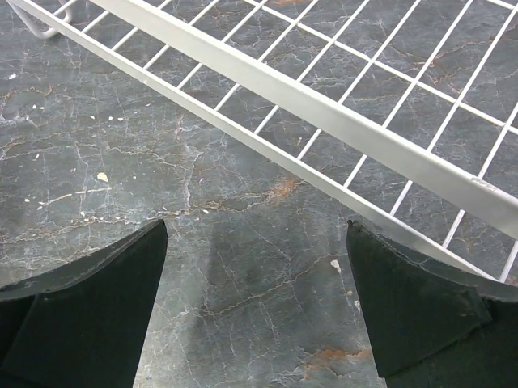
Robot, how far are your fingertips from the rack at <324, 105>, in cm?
The gap from the gripper tips to the rack at <324, 105> is around 7.3 cm.

